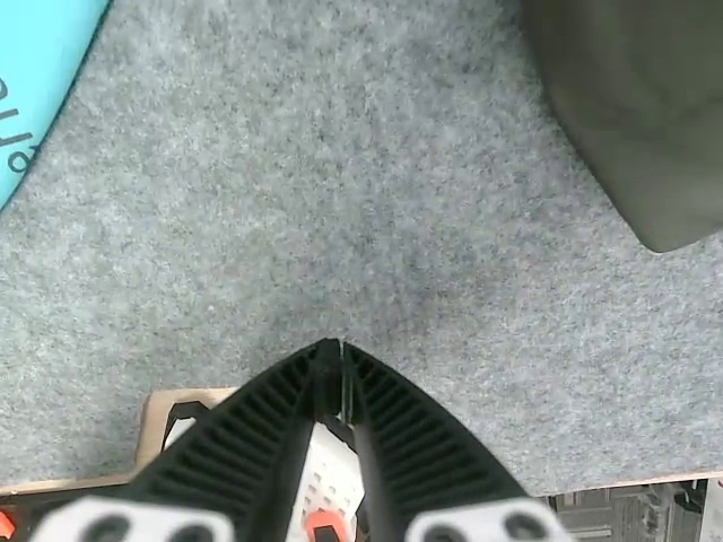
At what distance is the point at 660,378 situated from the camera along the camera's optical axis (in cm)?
23.1

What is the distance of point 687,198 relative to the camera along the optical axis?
170mm

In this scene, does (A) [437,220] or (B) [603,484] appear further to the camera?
(B) [603,484]

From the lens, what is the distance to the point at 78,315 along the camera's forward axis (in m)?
0.229

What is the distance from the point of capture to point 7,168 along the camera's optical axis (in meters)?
0.196

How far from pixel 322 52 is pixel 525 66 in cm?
6.9

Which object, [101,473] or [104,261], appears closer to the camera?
[104,261]

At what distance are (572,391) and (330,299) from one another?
4.68 inches

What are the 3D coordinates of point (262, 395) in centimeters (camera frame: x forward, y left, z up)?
(10.8, 2.3, -2.6)

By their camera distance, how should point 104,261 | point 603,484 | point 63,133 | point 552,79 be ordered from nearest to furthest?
point 552,79 → point 63,133 → point 104,261 → point 603,484

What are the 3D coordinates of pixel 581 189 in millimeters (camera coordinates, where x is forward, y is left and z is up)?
(193, -79, 31)

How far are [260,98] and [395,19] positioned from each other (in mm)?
54

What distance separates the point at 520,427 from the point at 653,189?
12.7 centimetres

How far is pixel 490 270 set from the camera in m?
0.209

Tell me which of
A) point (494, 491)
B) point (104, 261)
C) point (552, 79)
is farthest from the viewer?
point (104, 261)

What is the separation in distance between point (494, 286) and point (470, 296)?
11 millimetres

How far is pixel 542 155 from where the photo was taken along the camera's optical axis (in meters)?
0.187

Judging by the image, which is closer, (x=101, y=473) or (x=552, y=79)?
(x=552, y=79)

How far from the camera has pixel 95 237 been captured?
0.211m

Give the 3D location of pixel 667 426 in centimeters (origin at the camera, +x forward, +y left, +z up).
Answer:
(24.4, -14.0, -7.4)

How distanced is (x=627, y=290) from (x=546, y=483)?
113mm

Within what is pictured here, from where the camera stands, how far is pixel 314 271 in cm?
21.3

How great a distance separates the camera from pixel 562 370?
0.230m
